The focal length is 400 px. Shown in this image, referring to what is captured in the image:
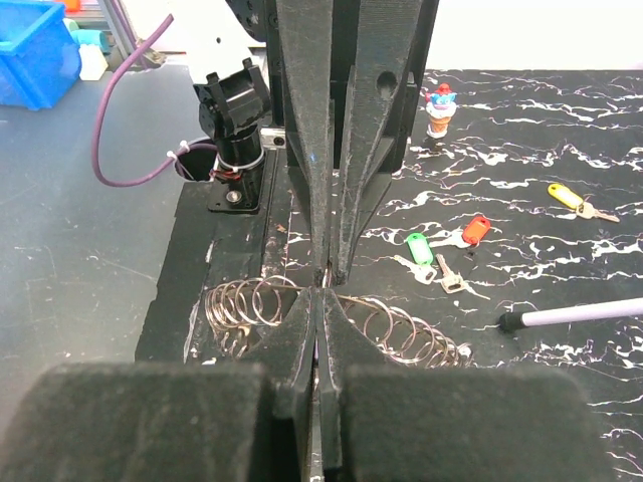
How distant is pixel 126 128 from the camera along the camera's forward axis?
638mm

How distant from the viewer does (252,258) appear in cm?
48.8

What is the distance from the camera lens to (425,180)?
55.3cm

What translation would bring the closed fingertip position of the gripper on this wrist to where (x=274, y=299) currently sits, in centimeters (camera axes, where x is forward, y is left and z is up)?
(30.2, 5.3, -4.3)

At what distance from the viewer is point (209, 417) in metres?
0.030

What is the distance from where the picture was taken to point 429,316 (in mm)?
433

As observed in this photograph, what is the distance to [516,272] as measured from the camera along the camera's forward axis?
0.464 metres

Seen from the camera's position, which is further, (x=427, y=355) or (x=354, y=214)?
(x=427, y=355)

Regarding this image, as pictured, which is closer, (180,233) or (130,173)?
(180,233)

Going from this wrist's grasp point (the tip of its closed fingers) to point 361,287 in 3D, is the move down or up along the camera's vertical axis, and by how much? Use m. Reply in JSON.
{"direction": "down", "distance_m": 0.029}

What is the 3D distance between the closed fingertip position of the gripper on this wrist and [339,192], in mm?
42

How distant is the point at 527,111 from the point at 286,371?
0.703 m

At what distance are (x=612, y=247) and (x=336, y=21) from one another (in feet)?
1.607

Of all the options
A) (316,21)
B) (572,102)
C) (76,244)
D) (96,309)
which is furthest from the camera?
(572,102)

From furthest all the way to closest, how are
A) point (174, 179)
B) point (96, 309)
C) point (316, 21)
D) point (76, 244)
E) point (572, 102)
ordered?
point (572, 102), point (174, 179), point (76, 244), point (96, 309), point (316, 21)

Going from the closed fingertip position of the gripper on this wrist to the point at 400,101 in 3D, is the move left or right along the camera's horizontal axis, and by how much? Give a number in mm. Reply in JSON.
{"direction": "right", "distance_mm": 34}

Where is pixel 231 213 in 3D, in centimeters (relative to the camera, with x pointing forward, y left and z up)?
(52.6, 12.1, 4.2)

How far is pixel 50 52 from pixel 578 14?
0.902m

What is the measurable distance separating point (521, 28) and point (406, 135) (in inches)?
26.71

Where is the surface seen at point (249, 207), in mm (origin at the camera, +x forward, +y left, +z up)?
(525, 96, 50)

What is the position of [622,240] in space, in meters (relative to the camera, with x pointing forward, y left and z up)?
(0.487, -0.375, 0.006)

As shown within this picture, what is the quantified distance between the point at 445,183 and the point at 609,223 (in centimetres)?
21.2

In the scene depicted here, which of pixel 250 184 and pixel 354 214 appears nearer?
pixel 354 214

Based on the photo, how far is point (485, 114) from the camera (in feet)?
2.084

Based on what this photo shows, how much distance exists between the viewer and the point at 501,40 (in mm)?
710

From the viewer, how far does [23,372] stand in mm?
407

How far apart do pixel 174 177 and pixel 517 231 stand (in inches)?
18.69
